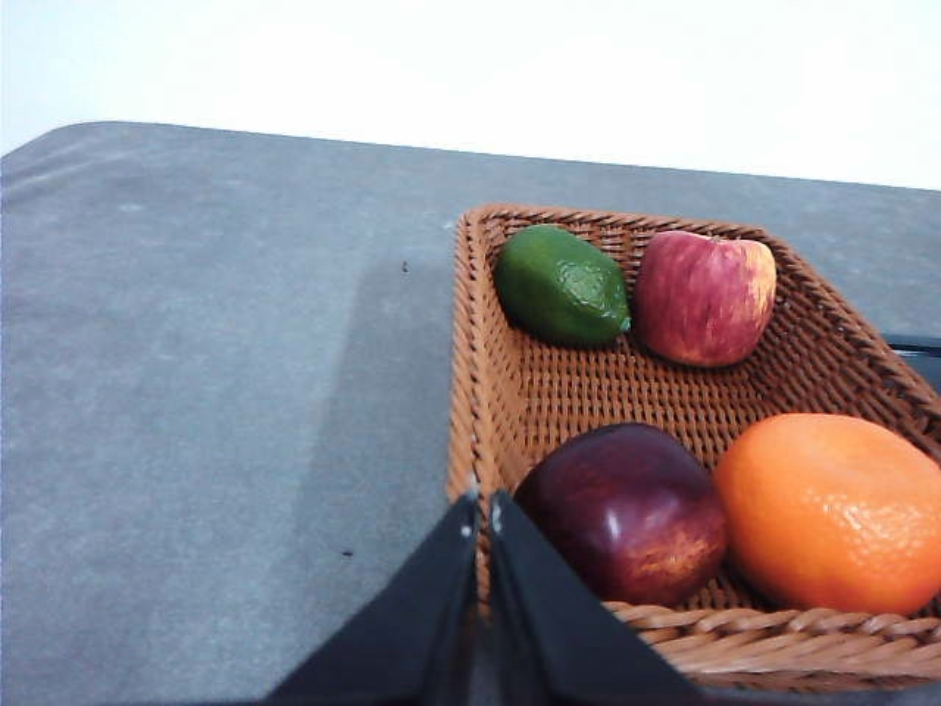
Operator: Which half of the picture (left or right) would you mask so that the apple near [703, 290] stays visible?
Robot: left
Operator: A mislabeled point sits on the green avocado although it was supposed to mark the apple. Is the mistake an offset to the left or right?
Robot: left
